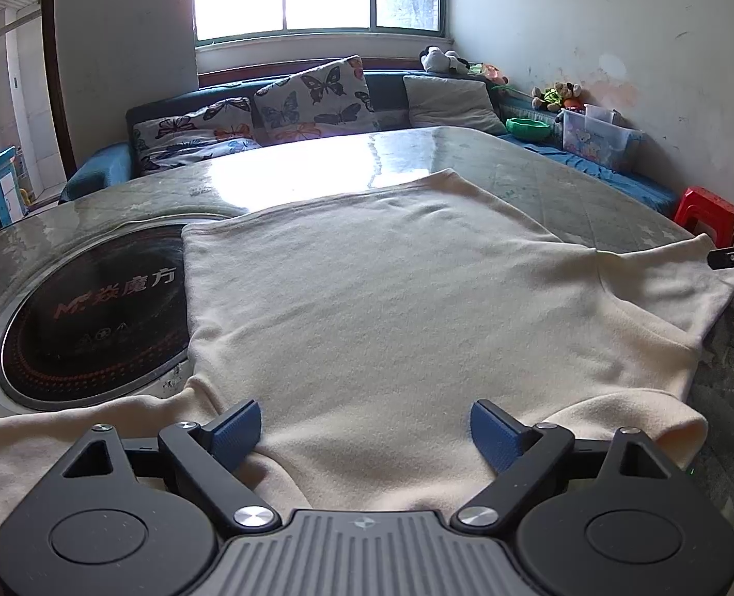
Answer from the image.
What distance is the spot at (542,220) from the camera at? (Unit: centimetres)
34
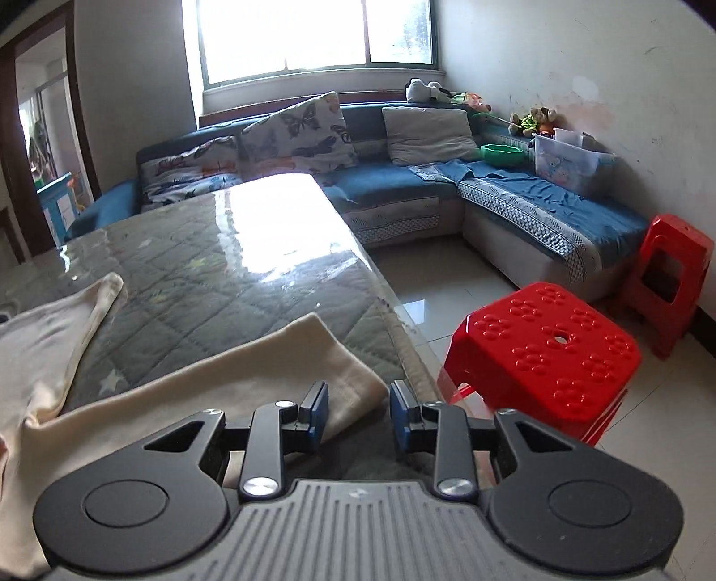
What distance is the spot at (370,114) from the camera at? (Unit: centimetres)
181
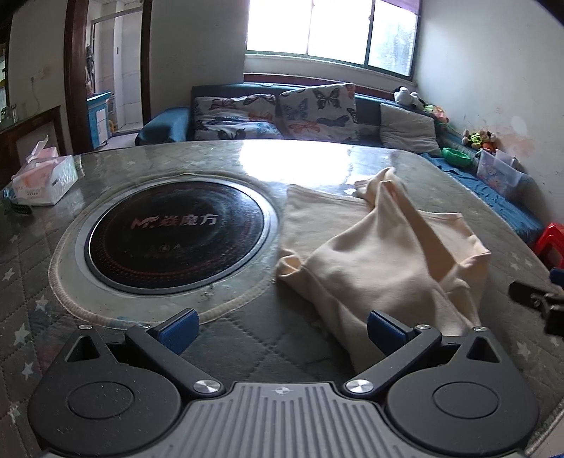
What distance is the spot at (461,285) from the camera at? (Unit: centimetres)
19
